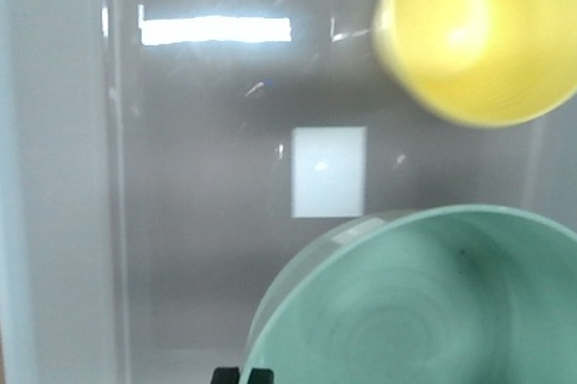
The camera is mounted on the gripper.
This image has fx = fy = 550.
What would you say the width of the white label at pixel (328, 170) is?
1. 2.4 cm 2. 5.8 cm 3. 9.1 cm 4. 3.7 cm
4
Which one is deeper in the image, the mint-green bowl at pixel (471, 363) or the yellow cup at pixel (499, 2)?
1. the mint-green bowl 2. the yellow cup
2
